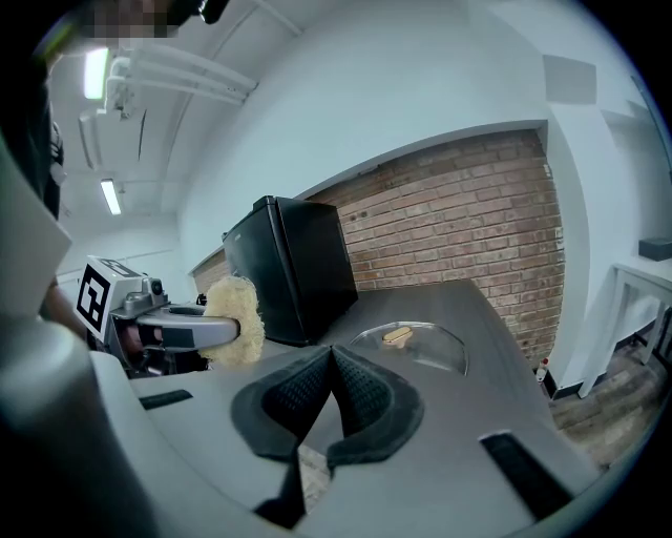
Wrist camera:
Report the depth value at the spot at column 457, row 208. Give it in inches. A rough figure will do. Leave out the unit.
25

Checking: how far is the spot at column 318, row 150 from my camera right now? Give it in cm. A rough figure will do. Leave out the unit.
78

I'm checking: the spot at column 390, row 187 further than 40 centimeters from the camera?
yep

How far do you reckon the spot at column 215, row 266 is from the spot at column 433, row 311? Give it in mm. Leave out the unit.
2604

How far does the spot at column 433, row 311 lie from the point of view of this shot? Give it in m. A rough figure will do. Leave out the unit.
0.50

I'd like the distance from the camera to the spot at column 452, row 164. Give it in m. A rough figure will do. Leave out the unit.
0.59

